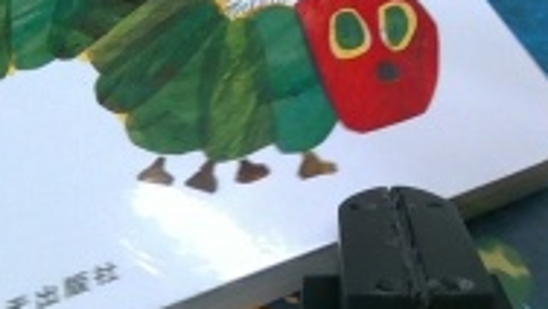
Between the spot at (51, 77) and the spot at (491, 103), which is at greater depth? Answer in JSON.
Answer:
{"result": "spot at (51, 77)"}
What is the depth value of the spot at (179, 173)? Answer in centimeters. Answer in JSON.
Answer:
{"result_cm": 10.5}
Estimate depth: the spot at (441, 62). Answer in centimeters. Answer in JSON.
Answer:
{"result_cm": 11.0}
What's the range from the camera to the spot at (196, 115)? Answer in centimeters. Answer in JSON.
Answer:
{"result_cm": 11.5}
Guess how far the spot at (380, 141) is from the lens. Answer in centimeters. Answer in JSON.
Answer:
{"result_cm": 10.0}
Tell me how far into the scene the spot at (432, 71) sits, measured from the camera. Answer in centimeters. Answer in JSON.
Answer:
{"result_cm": 10.8}
